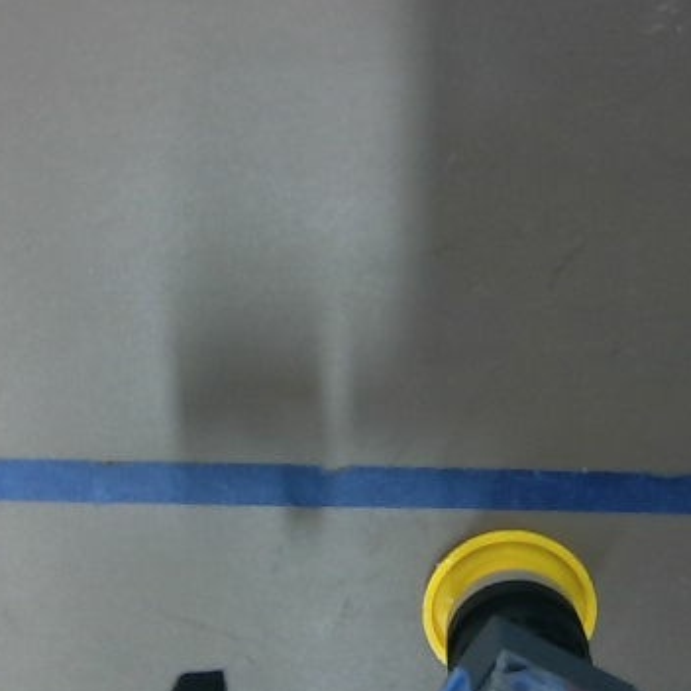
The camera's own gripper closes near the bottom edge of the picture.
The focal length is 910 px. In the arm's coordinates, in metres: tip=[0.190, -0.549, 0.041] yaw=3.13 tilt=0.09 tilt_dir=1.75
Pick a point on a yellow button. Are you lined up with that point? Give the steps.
Yellow button: pixel (527, 674)
Where the gripper would land: (492, 687)
Error right in the picture ≈ 0.005 m
Error up in the picture ≈ 0.007 m
Picture right, in the arm's axes = (cos(yaw), sin(yaw)) = (cos(3.13), sin(3.13)) = (-1.000, 0.012)
Picture up, in the arm's axes = (-sin(yaw), cos(yaw)) = (-0.012, -1.000)
Move = error right × picture right + error up × picture up = 0.005 × (-1.000, 0.012) + 0.007 × (-0.012, -1.000) = (-0.005, -0.007) m
Target = tip + move = (0.190, -0.549) + (-0.005, -0.007) = (0.185, -0.556) m
Distance to move = √((-0.005)² + (-0.007)²) = 0.009 m
Lined up (within 0.02 m)? 0.009 < 0.02, so yes
